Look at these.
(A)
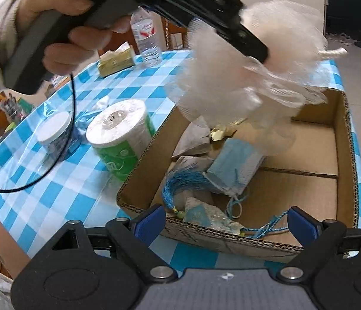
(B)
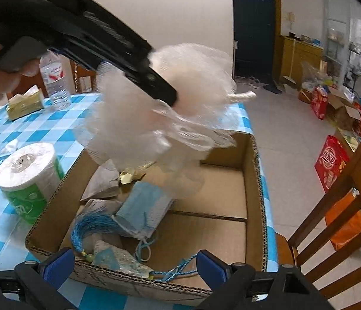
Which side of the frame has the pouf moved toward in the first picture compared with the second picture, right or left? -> Right.
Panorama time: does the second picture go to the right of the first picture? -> Yes.
